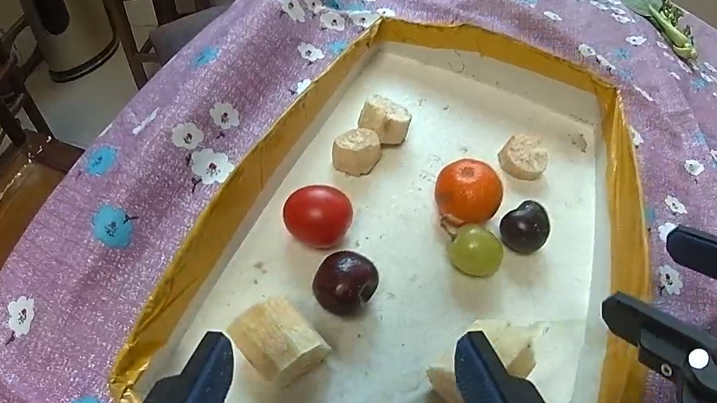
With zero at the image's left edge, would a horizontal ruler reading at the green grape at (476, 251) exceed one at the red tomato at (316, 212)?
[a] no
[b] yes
b
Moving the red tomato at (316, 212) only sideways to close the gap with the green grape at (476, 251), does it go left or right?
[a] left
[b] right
b
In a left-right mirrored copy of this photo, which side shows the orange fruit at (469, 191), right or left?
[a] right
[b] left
b
